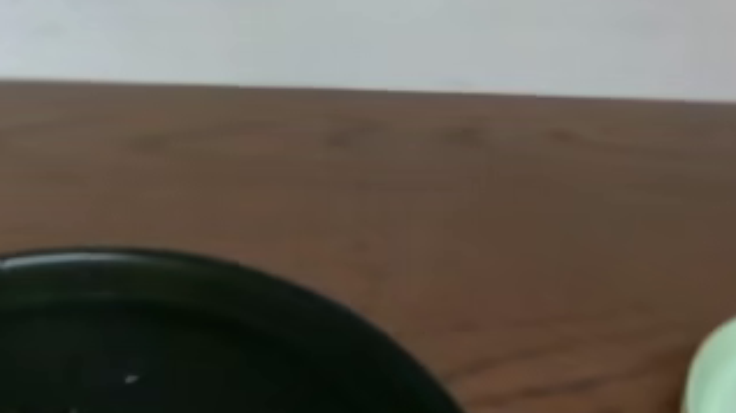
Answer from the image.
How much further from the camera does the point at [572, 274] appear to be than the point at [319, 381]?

Approx. 9.0cm

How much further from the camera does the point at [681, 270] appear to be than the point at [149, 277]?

Approx. 5.7cm

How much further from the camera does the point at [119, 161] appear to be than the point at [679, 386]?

Approx. 15.3cm

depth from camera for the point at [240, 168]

Approx. 50.2cm

